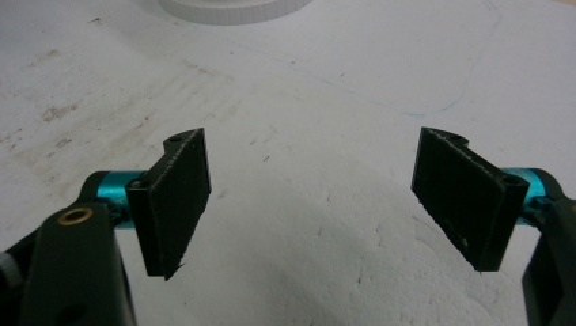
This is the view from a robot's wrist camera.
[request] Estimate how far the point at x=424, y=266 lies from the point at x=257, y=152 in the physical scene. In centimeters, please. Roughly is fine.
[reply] Approximately 10 cm.
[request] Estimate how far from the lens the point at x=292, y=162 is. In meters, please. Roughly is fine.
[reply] Approximately 0.17 m.
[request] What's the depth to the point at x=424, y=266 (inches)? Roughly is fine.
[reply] Approximately 5 in.
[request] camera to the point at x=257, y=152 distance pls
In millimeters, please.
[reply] Approximately 170 mm.
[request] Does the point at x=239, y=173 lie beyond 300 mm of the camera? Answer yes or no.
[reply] No.
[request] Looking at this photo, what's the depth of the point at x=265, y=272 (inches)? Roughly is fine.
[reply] Approximately 5 in.
